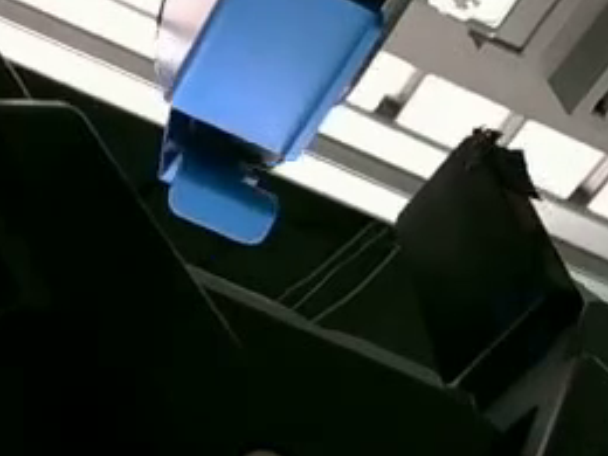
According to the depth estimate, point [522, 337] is 127mm from the camera.
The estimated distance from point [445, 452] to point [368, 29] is 59mm.
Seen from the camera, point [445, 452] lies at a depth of 90mm.
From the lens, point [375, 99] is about 317mm away.
